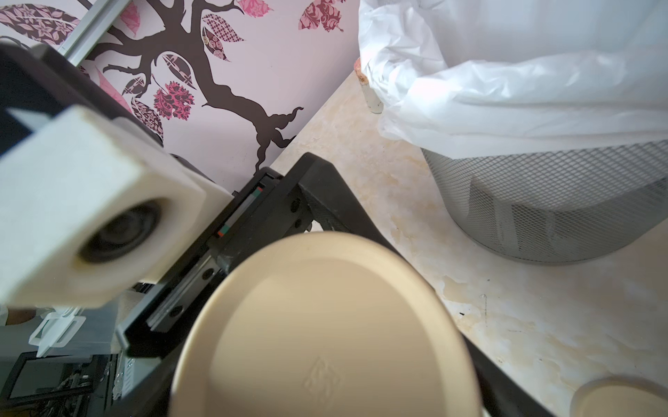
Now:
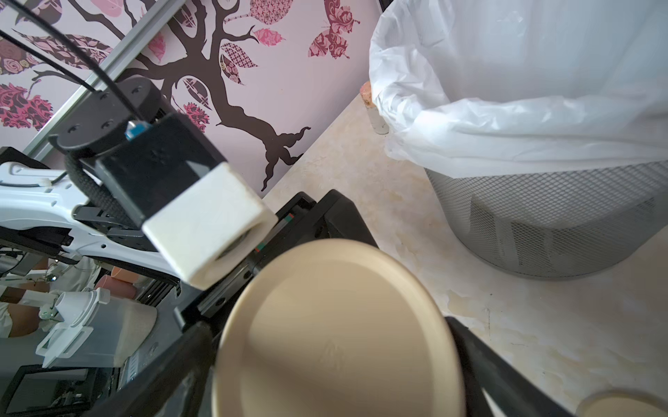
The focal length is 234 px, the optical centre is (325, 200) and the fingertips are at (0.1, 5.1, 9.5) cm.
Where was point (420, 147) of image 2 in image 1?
[415, 123]
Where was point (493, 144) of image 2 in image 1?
[502, 117]
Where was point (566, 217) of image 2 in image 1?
[575, 199]
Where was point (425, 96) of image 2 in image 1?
[422, 63]
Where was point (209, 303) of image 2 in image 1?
[160, 314]
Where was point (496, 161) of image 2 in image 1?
[504, 138]
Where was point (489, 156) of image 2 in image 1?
[496, 132]
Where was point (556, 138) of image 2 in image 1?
[580, 107]
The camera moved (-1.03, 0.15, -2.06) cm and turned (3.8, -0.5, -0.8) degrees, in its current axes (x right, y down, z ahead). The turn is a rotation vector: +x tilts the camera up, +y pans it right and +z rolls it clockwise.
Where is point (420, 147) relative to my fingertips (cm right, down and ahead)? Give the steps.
In image 1: (415, 123)
Lens distortion: small
Without the rotation = (415, 123) rotated by (-3.8, 0.5, 0.8) degrees = (417, 141)
Disparity in y = 141 − 147 = -6 px, too small to triangulate
Depth ≈ 16.9 cm
Right of the camera ≈ 6.9 cm
Down from the camera ≈ -3.6 cm
From the fingertips = (right, down, depth) − fingertips = (6.9, -3.6, 16.9) − (0.1, 5.1, 9.5) = (6.8, -8.7, 7.4) cm
Between the fingers? no
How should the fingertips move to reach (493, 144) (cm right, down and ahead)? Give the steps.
In image 1: (502, 117)
Lens distortion: small
Without the rotation = (502, 117) rotated by (-3.8, 0.5, 0.8) degrees = (503, 136)
Disparity in x = 503 − 493 = 10 px
Pixels from centre = 503 − 325 = 178 px
Depth = (focal length × move right − pixels from centre × move ahead) / disparity = (234 × (-1.03) − 178 × (-2.06)) / 10 = (-241.02 − (-366.68)) / 10 = 125.66 / 10 = 12.6 cm
Right of the camera ≈ 9.1 cm
Down from the camera ≈ -2.8 cm
From the fingertips = (right, down, depth) − fingertips = (9.1, -2.8, 12.6) − (0.1, 5.1, 9.5) = (9.0, -7.9, 3.1) cm
Between the fingers? no
